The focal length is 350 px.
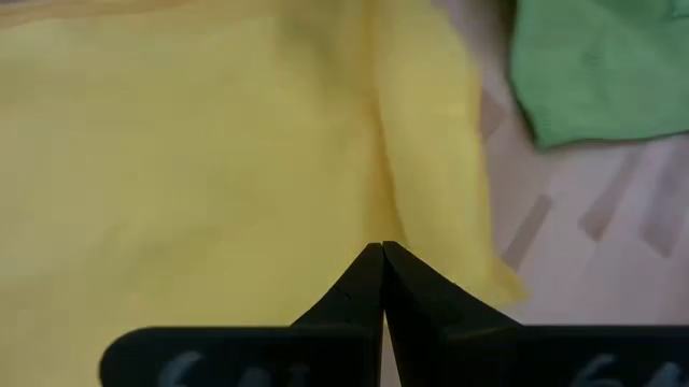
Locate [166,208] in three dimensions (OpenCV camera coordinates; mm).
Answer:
(-74, 5, 141)

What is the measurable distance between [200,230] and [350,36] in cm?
11.7

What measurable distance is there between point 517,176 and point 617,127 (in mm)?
93

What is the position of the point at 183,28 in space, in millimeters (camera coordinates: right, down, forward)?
(-82, -84, 172)

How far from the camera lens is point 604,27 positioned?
0.247m

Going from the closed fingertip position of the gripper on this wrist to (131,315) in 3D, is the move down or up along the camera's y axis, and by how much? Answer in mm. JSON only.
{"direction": "down", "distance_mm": 26}

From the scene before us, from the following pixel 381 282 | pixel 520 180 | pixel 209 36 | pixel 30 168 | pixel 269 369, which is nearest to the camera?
pixel 269 369

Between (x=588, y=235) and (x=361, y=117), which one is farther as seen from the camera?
(x=588, y=235)

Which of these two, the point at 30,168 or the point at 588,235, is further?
the point at 588,235

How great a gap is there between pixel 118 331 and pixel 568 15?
1.061 feet

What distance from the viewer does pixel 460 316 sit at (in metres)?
0.061

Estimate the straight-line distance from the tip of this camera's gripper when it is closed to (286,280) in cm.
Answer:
5.1

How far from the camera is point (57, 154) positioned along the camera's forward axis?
143mm

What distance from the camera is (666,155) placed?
9.24 inches

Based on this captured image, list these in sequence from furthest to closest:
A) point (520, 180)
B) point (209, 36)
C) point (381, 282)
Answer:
point (520, 180), point (209, 36), point (381, 282)

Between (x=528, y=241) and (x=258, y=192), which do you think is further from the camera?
(x=528, y=241)

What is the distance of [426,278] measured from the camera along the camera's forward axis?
77 mm

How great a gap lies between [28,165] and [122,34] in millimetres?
72

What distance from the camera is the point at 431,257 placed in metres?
0.141

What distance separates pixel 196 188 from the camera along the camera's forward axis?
14.5 centimetres

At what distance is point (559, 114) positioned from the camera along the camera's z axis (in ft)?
0.716

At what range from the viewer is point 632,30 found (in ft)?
0.827

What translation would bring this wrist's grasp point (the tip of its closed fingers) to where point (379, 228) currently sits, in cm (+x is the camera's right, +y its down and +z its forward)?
(0.4, -0.5, 4.7)

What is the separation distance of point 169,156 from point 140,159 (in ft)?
0.039

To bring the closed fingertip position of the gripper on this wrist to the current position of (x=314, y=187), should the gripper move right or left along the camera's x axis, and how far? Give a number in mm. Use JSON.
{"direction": "left", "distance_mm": 25}

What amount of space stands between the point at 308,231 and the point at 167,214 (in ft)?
0.188

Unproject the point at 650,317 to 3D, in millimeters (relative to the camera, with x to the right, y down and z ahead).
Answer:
(172, 69, 196)
